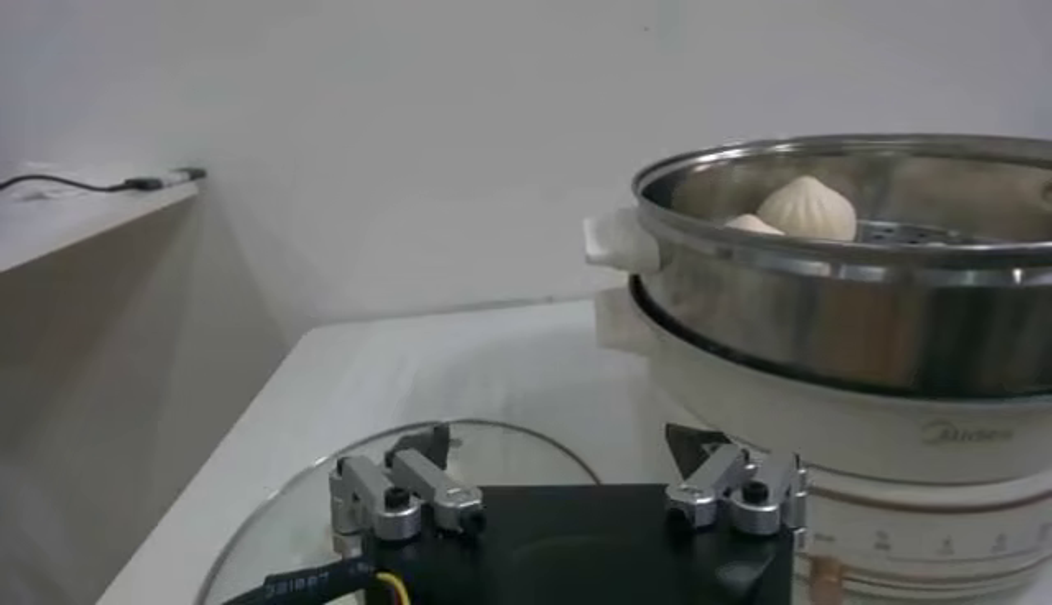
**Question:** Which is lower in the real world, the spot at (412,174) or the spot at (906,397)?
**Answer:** The spot at (906,397) is lower.

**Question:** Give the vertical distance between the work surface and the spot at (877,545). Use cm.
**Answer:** It's 5.3 cm up.

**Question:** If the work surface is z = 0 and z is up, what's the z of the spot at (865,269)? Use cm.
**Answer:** It's 20.9 cm up.

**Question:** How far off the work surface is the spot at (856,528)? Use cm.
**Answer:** Its height is 6.1 cm.

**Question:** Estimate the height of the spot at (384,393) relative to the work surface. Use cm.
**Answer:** Its height is 0.0 cm.

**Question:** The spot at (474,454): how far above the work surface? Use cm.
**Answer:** Its height is 0.0 cm.

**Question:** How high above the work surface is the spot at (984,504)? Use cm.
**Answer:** Its height is 7.7 cm.

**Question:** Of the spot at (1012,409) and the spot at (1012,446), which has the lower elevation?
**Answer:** It's the spot at (1012,446).

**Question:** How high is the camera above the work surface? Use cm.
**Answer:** It's 30.6 cm up.

